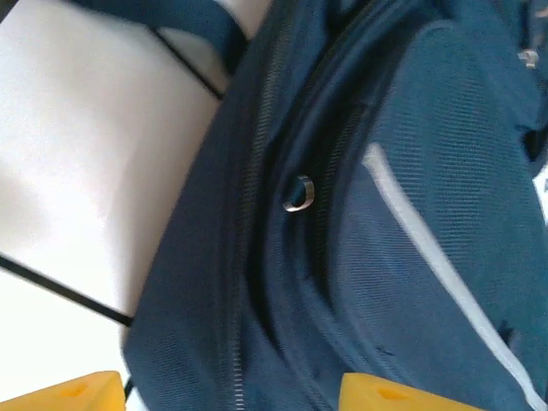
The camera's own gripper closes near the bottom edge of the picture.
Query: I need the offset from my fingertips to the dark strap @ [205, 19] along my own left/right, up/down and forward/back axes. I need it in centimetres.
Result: The gripper-frame move from the fingertips to the dark strap @ [205, 19] is 1.0 cm to the left, 8.2 cm up and 10.5 cm forward.
